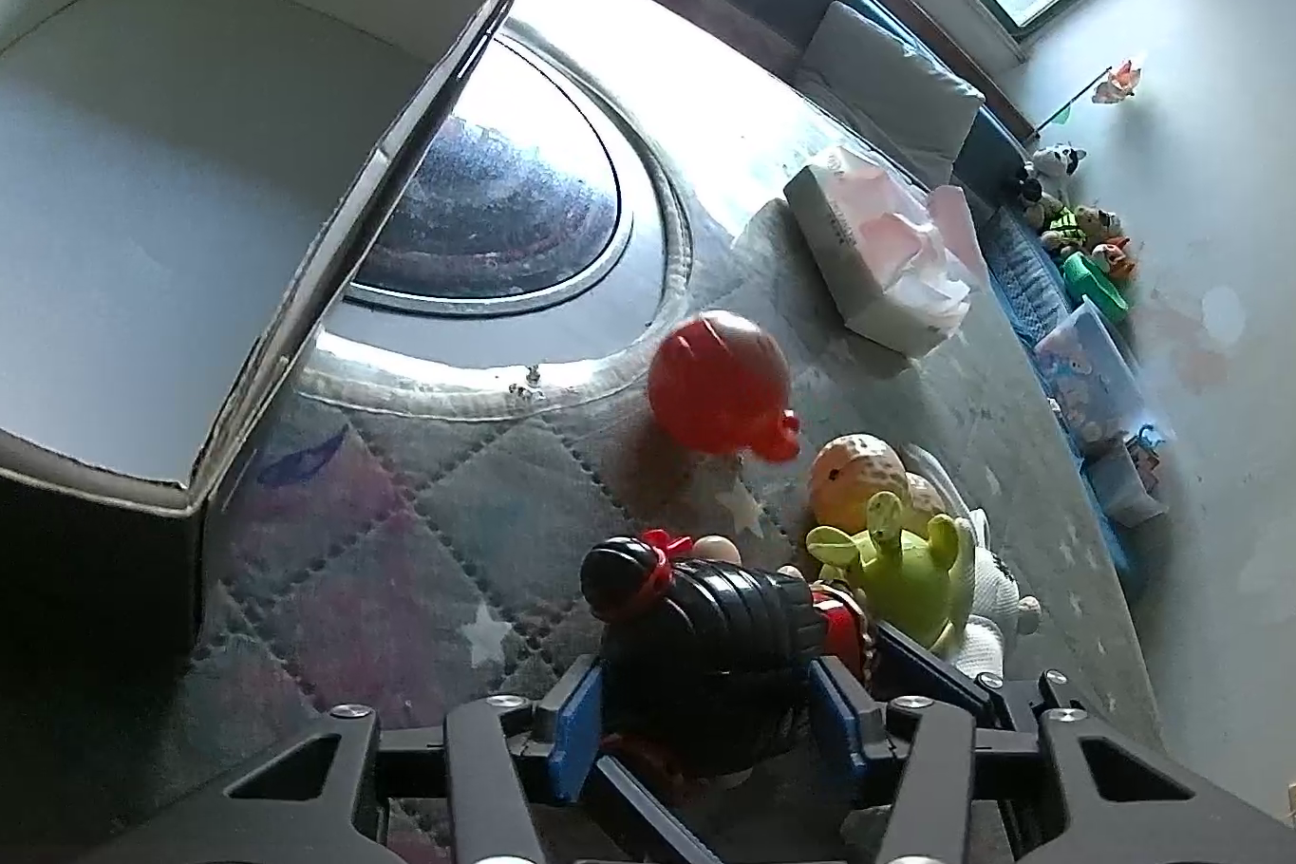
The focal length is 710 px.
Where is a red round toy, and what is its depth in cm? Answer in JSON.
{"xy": [720, 384], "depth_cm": 22.5}
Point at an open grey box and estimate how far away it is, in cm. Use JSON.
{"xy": [136, 215], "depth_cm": 14.1}
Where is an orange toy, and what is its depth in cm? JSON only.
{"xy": [854, 473], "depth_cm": 26.3}
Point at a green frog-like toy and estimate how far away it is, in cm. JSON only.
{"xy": [897, 572], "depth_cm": 23.5}
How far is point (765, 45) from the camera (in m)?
1.64
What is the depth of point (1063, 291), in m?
1.93
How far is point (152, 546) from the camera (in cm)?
7.9
